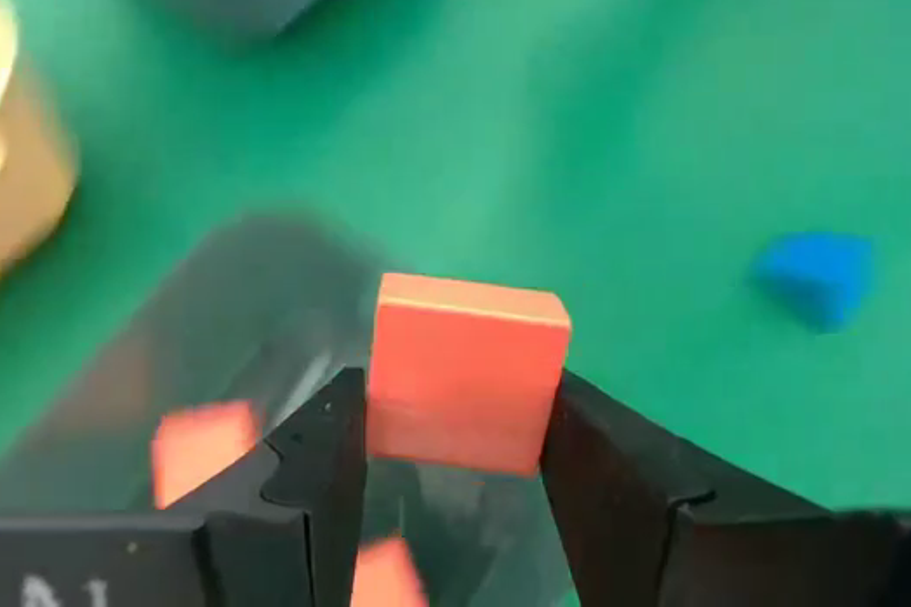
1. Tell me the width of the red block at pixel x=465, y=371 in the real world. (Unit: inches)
It's about 1.2 in across.
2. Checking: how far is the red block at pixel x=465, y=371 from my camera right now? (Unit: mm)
Estimated at 90 mm.
